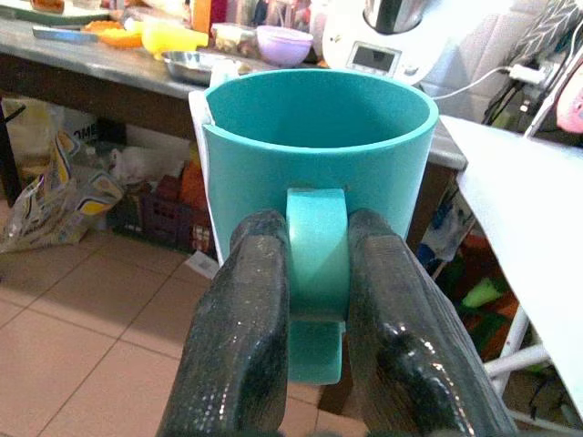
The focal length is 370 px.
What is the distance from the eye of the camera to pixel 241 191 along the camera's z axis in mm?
100

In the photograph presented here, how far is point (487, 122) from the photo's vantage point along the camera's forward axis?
3.394ft

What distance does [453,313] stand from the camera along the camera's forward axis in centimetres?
6.2

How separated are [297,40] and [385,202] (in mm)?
891

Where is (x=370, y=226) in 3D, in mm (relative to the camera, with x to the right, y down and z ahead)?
(18, 3, 83)

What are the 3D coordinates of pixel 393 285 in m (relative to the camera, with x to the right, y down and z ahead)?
(0.017, 0.012, 0.062)

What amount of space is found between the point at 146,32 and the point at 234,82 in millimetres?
689

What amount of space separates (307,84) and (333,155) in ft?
0.22

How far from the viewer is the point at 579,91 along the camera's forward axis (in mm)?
720

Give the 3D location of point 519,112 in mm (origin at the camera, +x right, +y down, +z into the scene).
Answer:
(538, -242, 858)

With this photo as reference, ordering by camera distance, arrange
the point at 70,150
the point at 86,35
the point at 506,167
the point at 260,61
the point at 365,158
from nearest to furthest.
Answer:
the point at 365,158
the point at 506,167
the point at 86,35
the point at 260,61
the point at 70,150

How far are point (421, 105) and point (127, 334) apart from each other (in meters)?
1.10

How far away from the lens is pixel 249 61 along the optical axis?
0.91 metres

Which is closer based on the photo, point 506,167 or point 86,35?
point 506,167

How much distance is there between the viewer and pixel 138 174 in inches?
51.14

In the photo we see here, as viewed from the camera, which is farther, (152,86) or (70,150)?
(70,150)

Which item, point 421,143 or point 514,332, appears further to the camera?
point 514,332

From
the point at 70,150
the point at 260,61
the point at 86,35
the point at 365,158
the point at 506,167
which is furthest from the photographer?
the point at 70,150

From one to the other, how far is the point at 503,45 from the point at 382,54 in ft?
1.41

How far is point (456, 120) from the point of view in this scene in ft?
2.63

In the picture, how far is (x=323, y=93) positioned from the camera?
0.14m

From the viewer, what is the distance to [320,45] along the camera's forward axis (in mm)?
1102

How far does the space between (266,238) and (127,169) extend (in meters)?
1.33
